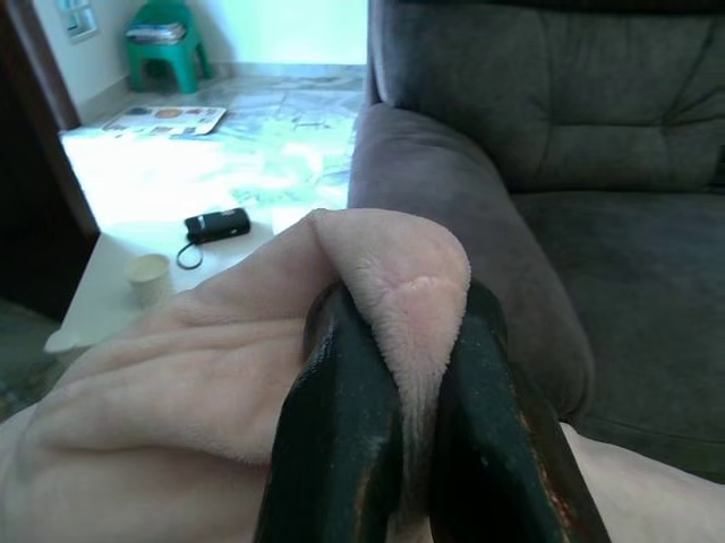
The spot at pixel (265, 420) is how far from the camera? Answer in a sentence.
The scene depth at the spot at pixel (265, 420) is 8.6 cm.
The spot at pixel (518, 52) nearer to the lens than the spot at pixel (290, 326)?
nope
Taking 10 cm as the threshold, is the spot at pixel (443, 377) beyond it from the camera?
nope
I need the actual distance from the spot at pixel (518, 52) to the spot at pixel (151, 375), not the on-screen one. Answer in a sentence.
Between the spot at pixel (518, 52) and the spot at pixel (151, 375), the distance is 88.4 cm.
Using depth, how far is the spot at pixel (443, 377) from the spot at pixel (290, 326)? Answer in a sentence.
The actual distance between the spot at pixel (443, 377) and the spot at pixel (290, 326) is close to 5.5 cm.
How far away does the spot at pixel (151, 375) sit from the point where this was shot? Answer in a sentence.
The z-distance from the camera to the spot at pixel (151, 375) is 9.8 cm.
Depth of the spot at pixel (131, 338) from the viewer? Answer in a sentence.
The camera is separated from the spot at pixel (131, 338) by 11.4 cm.
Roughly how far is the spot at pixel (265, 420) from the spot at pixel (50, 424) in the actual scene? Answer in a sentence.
The vector from the spot at pixel (265, 420) to the spot at pixel (50, 424) has a length of 5.4 cm.
